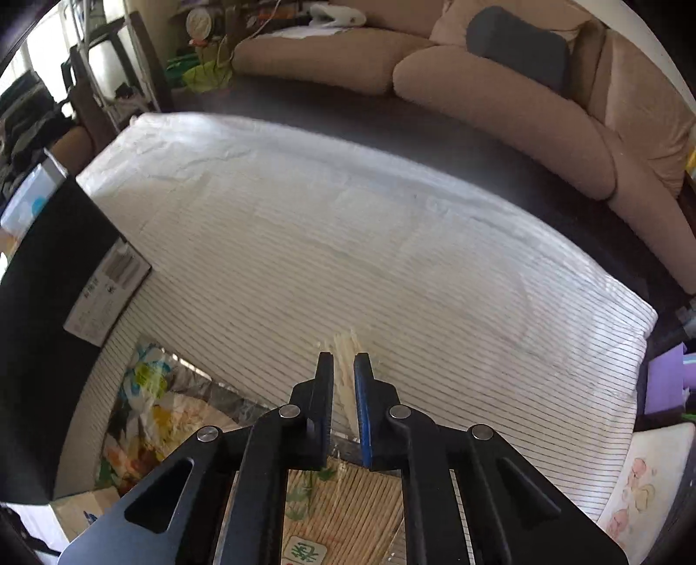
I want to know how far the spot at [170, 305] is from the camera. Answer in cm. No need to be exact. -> 17
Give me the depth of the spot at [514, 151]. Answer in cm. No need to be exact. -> 46
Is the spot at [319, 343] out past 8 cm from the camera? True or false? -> True
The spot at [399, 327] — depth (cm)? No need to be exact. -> 16
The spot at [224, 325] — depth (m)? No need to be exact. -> 0.16
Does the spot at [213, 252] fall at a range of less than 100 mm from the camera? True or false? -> False
